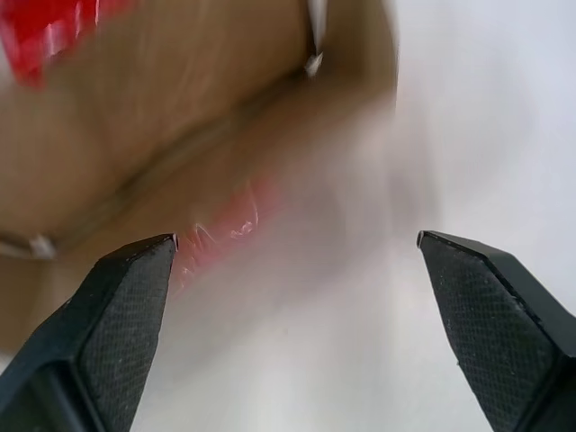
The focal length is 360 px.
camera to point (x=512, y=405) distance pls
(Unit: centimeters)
6
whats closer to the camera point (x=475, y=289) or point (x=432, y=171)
point (x=475, y=289)
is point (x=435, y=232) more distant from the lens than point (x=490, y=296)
Yes.
